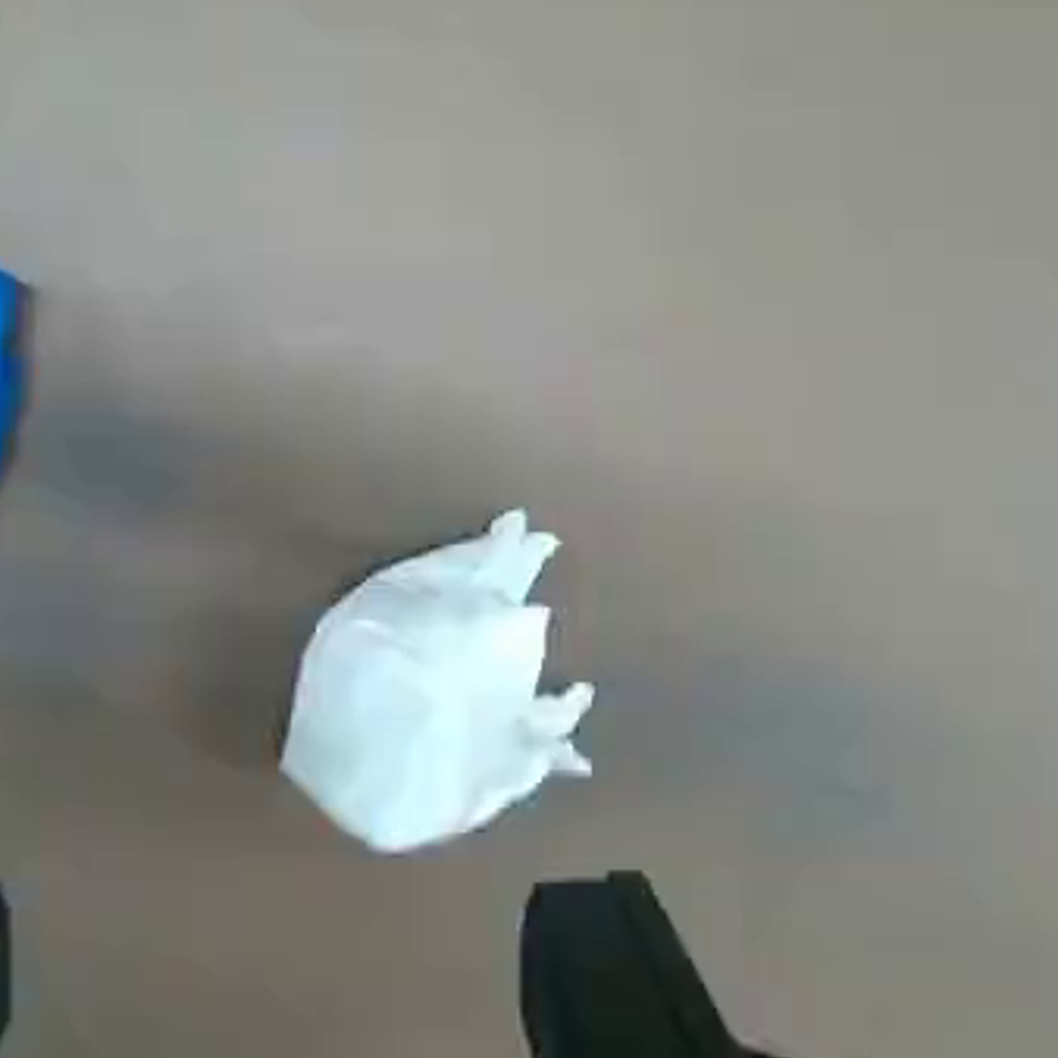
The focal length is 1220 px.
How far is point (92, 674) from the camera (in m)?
0.353
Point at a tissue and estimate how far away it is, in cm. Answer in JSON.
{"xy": [436, 696], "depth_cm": 32.0}
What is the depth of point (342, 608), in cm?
33.3
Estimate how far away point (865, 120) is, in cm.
33.8
